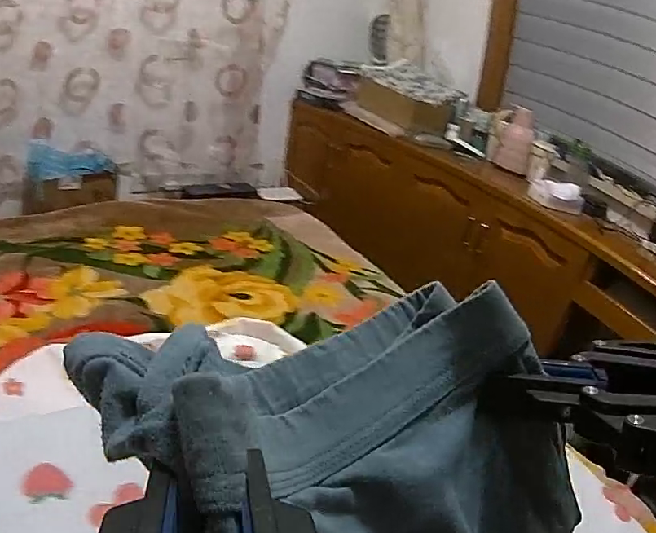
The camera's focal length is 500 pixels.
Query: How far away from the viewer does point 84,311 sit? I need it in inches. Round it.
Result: 34 in, roughly.
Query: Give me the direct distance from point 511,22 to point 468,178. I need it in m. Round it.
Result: ~0.77 m
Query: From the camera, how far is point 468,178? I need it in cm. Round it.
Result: Maybe 151 cm.
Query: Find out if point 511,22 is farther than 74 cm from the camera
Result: yes
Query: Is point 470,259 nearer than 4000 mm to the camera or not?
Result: yes
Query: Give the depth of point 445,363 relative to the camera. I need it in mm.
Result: Approximately 156 mm.
